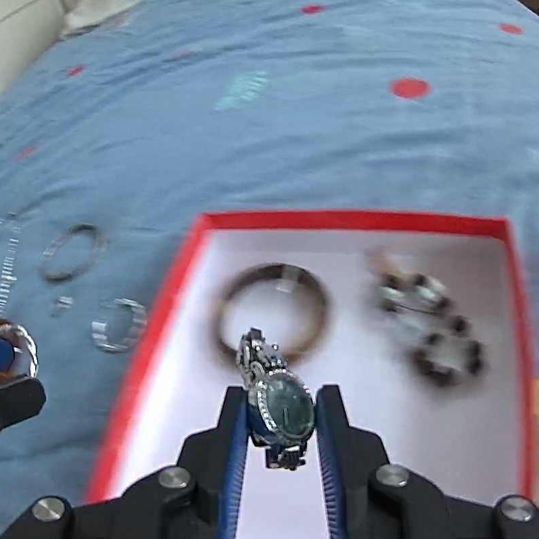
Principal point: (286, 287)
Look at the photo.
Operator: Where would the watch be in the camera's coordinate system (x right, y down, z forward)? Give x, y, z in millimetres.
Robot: (1, 34, 114)
